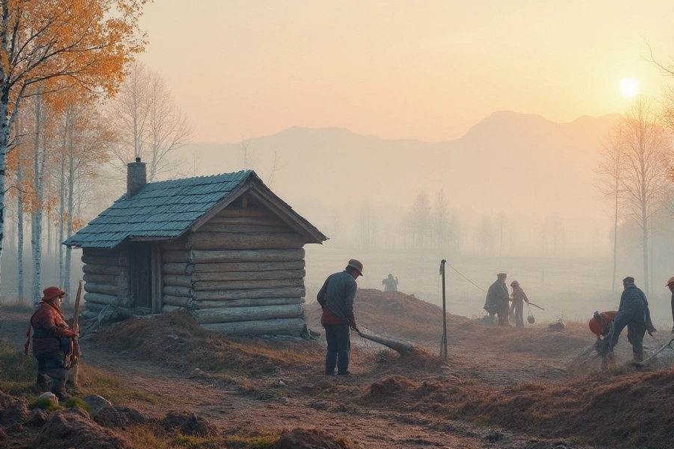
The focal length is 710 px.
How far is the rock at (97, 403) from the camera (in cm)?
863.3
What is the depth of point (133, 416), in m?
7.535
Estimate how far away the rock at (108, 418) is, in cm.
721.5
